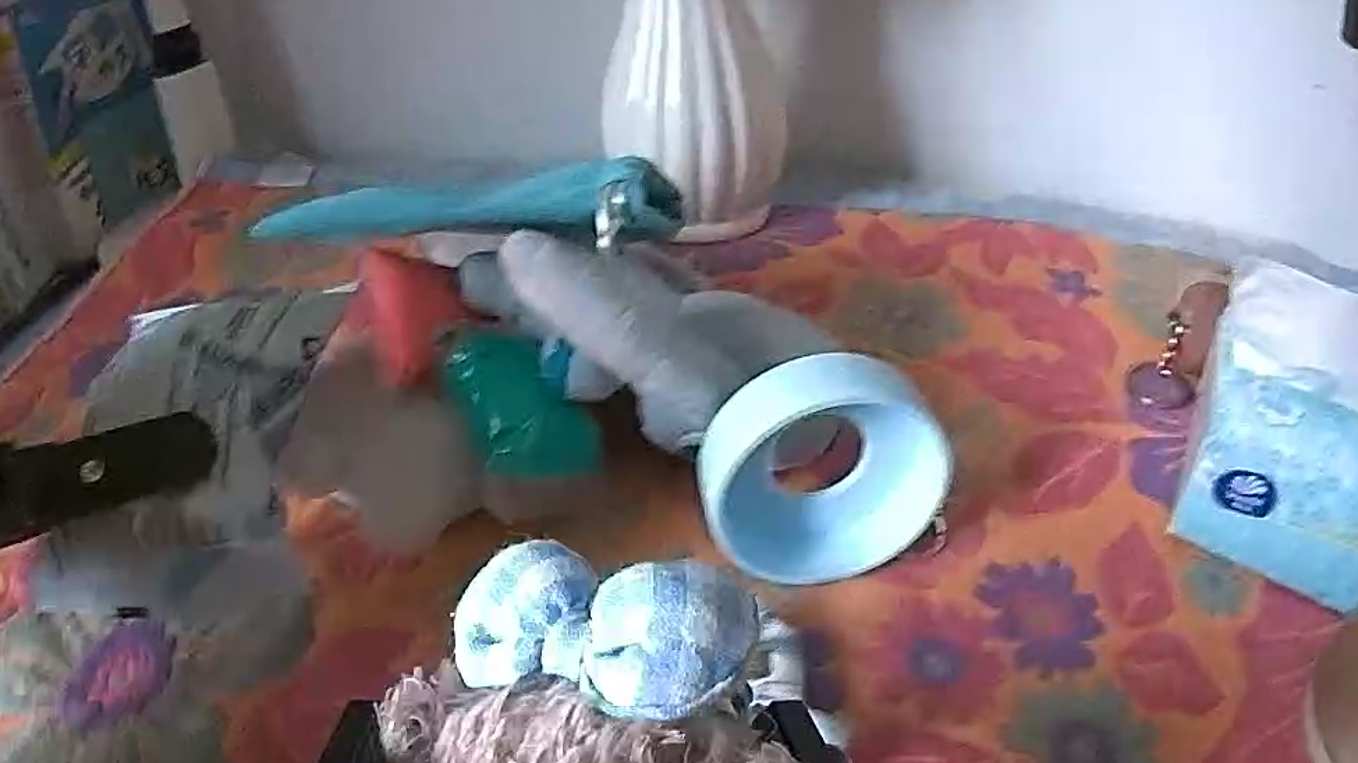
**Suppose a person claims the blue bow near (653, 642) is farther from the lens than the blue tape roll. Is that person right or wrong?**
Wrong

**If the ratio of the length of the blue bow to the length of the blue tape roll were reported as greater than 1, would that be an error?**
Yes

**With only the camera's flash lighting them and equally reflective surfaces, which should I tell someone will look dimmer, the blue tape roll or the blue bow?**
The blue tape roll

